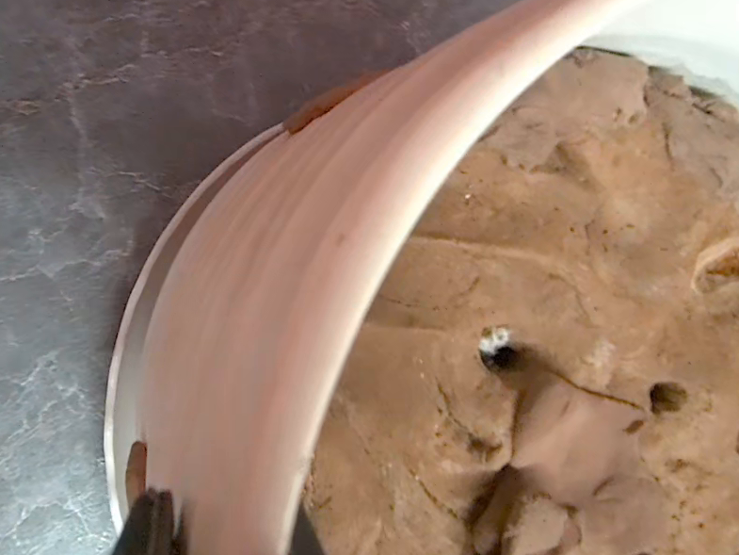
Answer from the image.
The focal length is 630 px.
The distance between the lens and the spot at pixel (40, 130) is 210 millimetres.
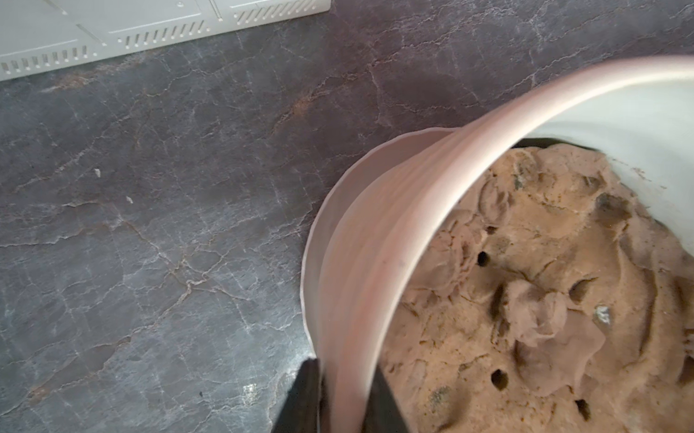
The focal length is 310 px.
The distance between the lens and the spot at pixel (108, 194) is 222 millimetres.
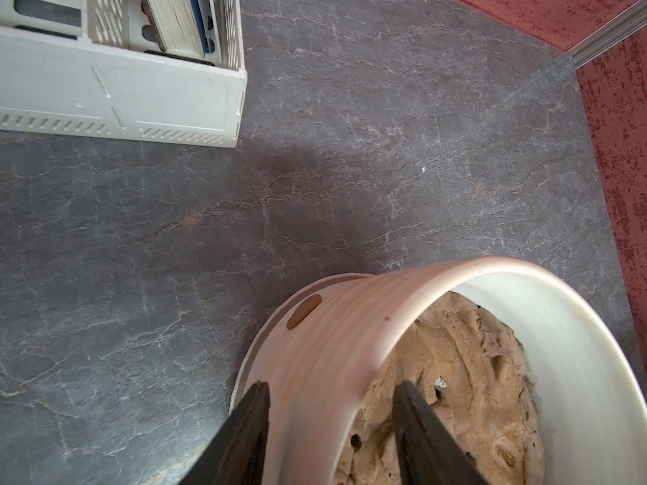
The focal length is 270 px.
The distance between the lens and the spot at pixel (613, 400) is 145 millimetres.
